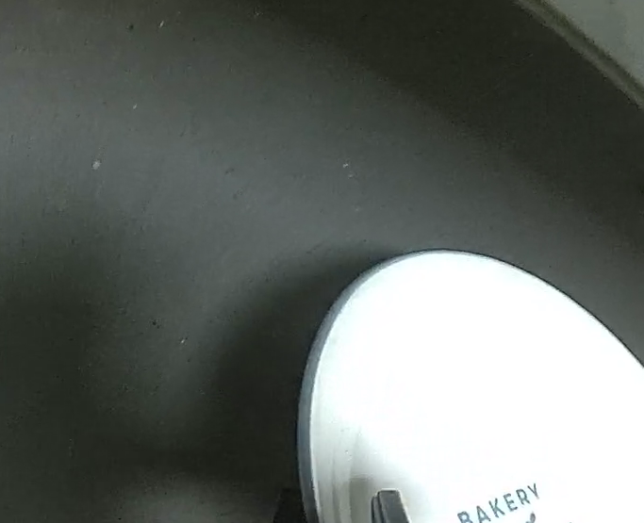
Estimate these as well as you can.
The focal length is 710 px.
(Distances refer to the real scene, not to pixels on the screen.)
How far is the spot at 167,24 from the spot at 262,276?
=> 106 mm
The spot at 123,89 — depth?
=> 240 mm
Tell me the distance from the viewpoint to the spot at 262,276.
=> 247 mm
